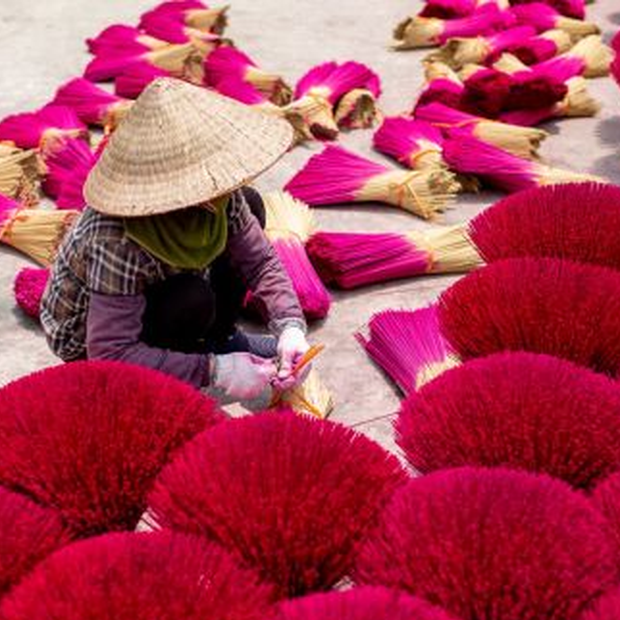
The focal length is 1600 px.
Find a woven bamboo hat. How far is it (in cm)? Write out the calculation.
Pixel: (181, 151)
Endpoints: (85, 183), (284, 120)
Size in the image = √((284 − 85)² + (183 − 120)²) = 209 px
True size ≈ 38.0 cm
Depth = focal length × true size ÷ size in the image = 1600 × 38.0 ÷ 209 = 290.9 cm
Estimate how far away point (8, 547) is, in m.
2.231
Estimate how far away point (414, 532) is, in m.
2.203
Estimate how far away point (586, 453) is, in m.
2.372
